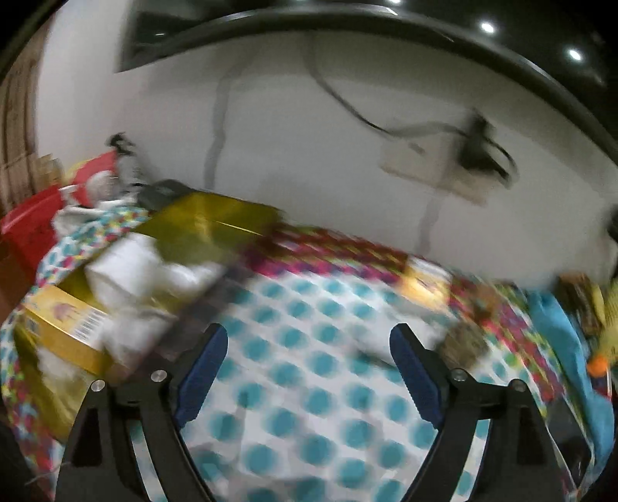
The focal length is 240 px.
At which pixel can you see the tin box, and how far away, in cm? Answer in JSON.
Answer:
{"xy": [209, 228], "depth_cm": 33.7}

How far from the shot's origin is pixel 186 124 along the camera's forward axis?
0.36 m

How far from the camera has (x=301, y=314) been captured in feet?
0.77

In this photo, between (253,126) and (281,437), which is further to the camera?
(253,126)

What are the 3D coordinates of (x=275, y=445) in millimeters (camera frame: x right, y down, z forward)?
(-23, 128, 130)

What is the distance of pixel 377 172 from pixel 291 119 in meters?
0.15

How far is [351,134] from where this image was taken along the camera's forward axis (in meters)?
0.30

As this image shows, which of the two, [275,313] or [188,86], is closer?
[275,313]

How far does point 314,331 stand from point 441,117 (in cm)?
31.0

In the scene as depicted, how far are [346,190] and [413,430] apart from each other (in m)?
0.32

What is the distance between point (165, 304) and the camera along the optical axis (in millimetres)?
171

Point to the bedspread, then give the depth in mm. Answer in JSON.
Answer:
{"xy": [309, 406], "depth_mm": 159}

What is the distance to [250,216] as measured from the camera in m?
0.32

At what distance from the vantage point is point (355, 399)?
0.543ft

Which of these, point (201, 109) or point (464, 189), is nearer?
point (464, 189)

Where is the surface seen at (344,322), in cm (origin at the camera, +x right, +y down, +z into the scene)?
(3.7, 6.0, 23.2)

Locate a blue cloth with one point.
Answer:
(560,336)

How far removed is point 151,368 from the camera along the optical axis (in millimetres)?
129

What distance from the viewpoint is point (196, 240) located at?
1.010 feet

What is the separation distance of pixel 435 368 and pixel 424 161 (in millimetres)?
292
